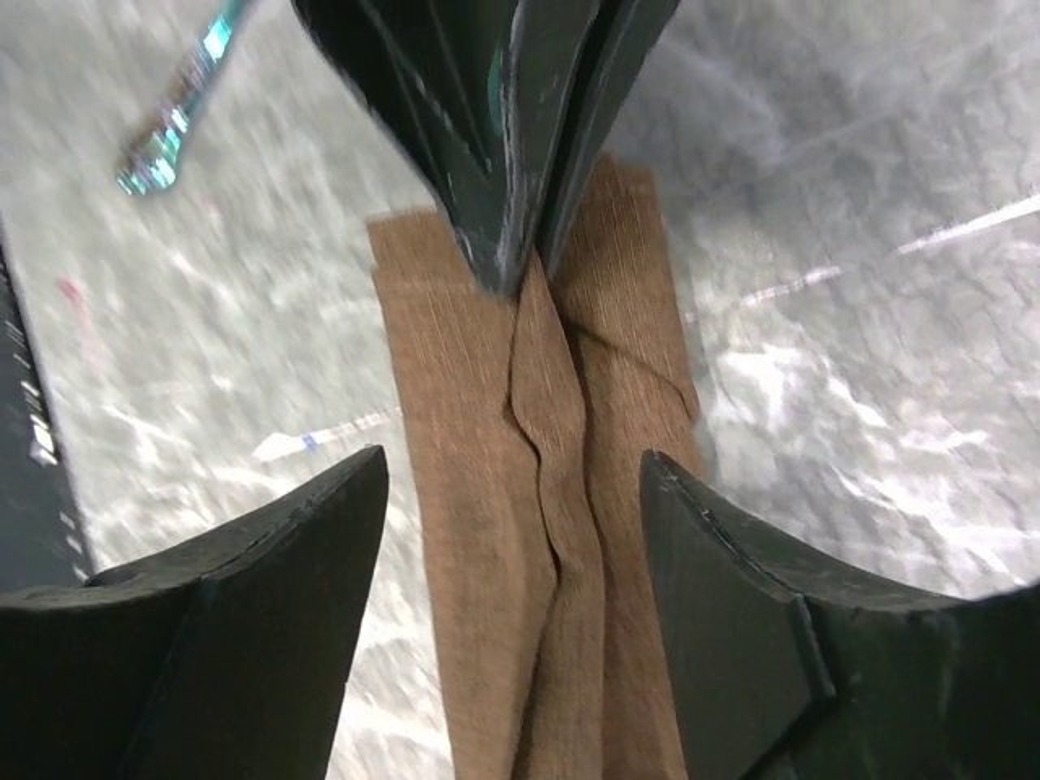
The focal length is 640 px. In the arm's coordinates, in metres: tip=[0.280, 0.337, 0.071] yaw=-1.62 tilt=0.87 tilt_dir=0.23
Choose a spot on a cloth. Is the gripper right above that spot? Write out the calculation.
Cloth: pixel (537, 397)
Going straight down, the gripper lands at: (548, 447)
Gap right in the picture ≈ -0.002 m
Gap up in the picture ≈ 0.015 m
Picture right, in the arm's axes = (cos(yaw), sin(yaw)) = (cos(-1.62), sin(-1.62)) = (-0.049, -0.999)
Picture up, in the arm's axes = (-sin(yaw), cos(yaw)) = (0.999, -0.049)
Move = gap right * picture right + gap up * picture up = -0.002 * (-0.049, -0.999) + 0.015 * (0.999, -0.049) = (0.015, 0.001) m
Target = tip + move = (0.280, 0.337) + (0.015, 0.001) = (0.295, 0.338) m
Distance to move = sqrt(0.015^2 + 0.001^2) = 0.015 m
Lined up (within 0.02 m)? 0.015 < 0.02, so yes
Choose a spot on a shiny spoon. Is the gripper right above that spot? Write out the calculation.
Shiny spoon: pixel (150, 158)
Going straight down, the gripper lands at: (548, 447)
Gap right in the picture ≈ -0.172 m
Gap up in the picture ≈ 0.104 m
Picture right, in the arm's axes = (cos(yaw), sin(yaw)) = (cos(-1.62), sin(-1.62)) = (-0.049, -0.999)
Picture up, in the arm's axes = (-sin(yaw), cos(yaw)) = (0.999, -0.049)
Move = gap right * picture right + gap up * picture up = -0.172 * (-0.049, -0.999) + 0.104 * (0.999, -0.049) = (0.112, 0.167) m
Target = tip + move = (0.280, 0.337) + (0.112, 0.167) = (0.392, 0.504) m
Distance to move = sqrt(0.112^2 + 0.167^2) = 0.201 m
Lined up (within 0.02 m)? 0.201 >= 0.02, so no
